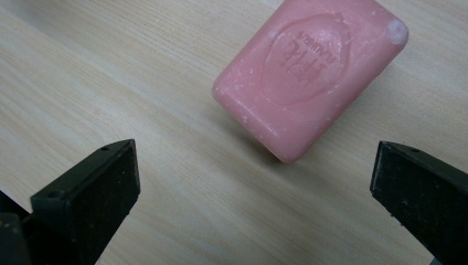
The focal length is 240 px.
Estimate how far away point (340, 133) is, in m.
0.127
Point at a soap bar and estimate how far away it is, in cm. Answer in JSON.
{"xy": [327, 42], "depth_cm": 9.7}
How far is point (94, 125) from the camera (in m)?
0.152
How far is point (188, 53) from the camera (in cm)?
14.2
